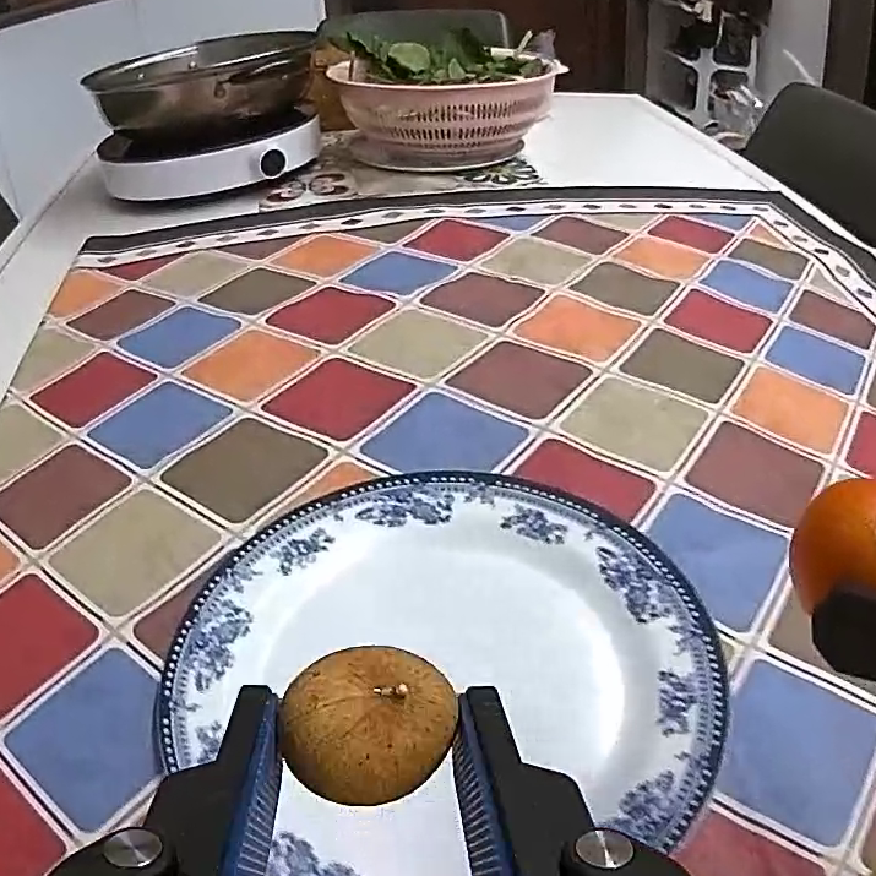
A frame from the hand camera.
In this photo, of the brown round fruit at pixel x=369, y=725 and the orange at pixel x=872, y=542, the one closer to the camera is the brown round fruit.
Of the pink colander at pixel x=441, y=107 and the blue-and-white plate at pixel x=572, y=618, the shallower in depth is the blue-and-white plate.
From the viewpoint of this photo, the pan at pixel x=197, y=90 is 64 cm away.
